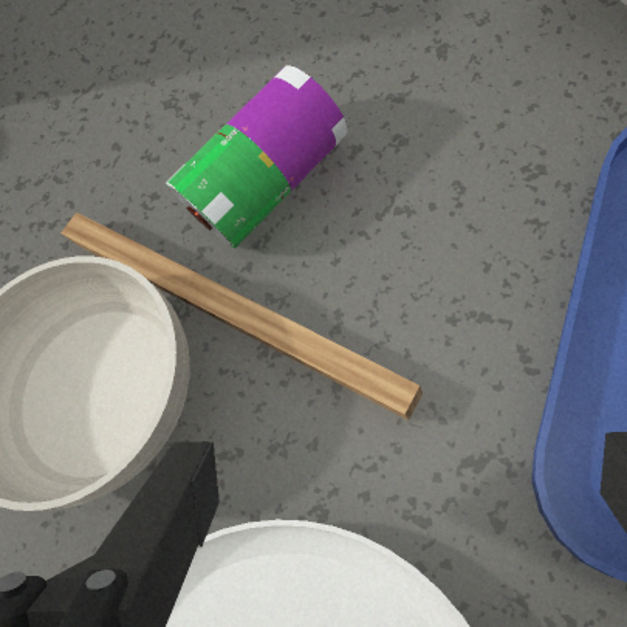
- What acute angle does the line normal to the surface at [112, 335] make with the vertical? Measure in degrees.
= 0
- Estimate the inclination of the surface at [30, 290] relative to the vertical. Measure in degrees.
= 6
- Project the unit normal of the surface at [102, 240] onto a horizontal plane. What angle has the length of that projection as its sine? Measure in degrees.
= 0
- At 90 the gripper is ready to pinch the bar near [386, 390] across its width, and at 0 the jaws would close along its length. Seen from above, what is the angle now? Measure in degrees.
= 31
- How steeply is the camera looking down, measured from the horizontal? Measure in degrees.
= 65
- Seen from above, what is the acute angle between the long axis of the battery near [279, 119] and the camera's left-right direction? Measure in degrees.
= 46
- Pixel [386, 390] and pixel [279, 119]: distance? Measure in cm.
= 10
